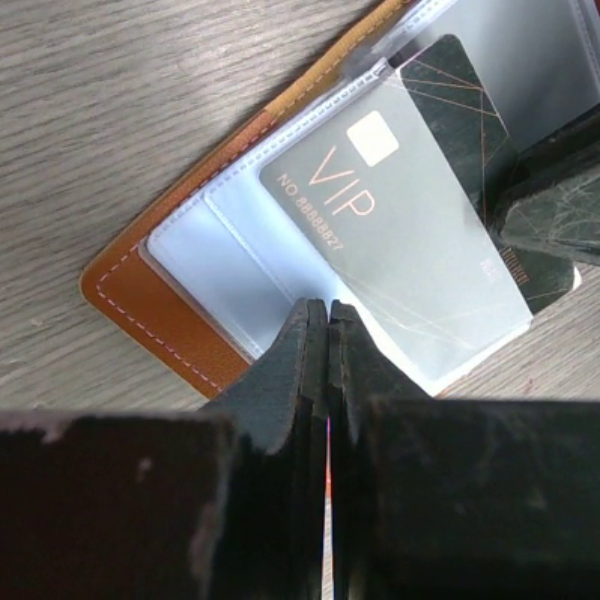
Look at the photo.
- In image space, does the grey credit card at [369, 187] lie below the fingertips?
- no
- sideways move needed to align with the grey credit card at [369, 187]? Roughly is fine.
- 1 centimetre right
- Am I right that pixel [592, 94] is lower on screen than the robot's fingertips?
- no
